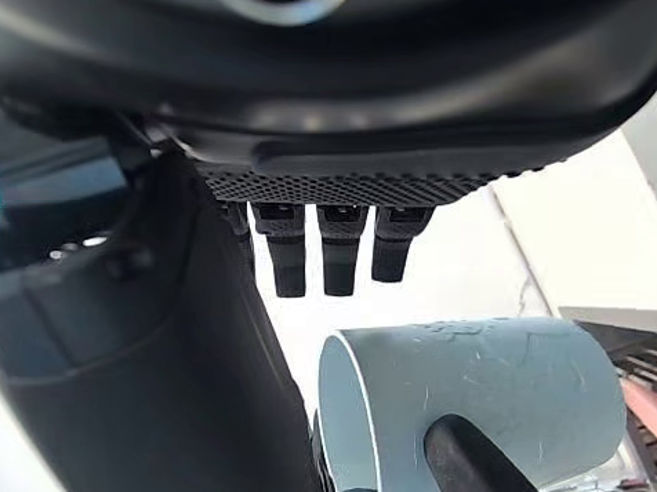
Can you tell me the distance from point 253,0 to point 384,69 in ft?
0.051

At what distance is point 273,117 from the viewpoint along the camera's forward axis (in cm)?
5.2

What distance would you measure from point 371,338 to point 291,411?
88 mm

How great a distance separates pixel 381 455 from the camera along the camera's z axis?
0.133 metres

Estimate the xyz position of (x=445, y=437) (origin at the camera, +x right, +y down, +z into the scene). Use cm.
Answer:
(3.7, 6.2, 13.2)

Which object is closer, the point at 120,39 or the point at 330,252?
the point at 120,39

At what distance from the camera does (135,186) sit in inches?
1.94

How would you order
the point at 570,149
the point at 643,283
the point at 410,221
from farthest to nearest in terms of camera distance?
the point at 643,283
the point at 410,221
the point at 570,149

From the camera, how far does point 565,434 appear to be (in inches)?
5.85

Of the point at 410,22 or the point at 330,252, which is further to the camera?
the point at 330,252

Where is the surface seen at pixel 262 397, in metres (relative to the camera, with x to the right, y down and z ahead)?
(-0.010, 0.023, 0.063)

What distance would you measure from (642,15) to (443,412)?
124 millimetres

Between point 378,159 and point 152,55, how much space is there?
0.102ft

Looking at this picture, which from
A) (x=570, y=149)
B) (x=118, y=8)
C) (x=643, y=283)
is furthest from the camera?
(x=643, y=283)

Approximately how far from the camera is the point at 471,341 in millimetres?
158

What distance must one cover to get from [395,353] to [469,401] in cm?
3.0

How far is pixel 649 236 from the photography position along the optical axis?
1.003ft

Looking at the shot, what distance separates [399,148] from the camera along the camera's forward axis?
0.058m

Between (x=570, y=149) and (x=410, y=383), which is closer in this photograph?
(x=570, y=149)

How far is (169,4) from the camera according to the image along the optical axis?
0.041m

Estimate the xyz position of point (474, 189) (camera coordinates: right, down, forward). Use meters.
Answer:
(0.028, -0.011, 0.082)

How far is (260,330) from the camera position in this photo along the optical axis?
0.065 meters

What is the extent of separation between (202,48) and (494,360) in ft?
0.479
